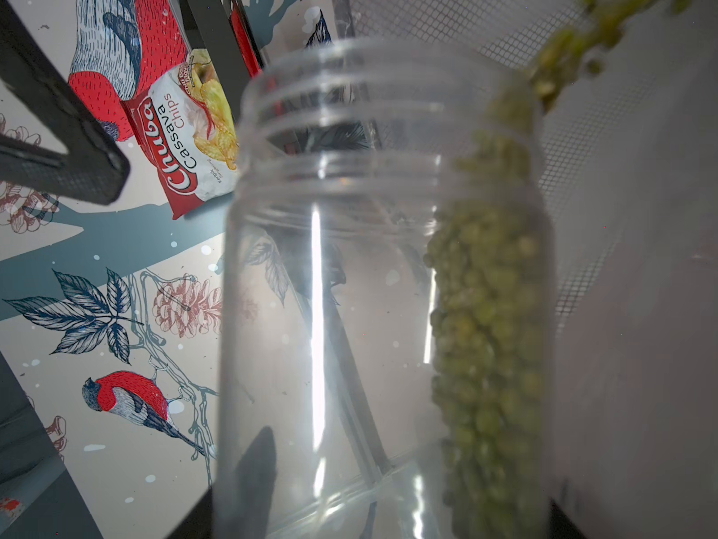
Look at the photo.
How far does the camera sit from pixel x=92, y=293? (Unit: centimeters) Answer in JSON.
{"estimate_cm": 55.6}
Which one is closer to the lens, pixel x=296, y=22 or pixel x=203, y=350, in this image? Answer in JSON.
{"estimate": "pixel x=296, y=22"}
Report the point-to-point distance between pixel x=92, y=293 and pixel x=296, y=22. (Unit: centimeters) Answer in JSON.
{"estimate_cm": 57.2}
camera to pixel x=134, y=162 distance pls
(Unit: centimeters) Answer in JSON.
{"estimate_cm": 52.4}
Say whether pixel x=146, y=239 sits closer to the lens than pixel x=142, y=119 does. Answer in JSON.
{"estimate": false}
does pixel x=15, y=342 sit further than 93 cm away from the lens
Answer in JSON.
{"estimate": false}
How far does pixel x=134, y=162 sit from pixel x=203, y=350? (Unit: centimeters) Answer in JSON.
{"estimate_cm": 33.2}
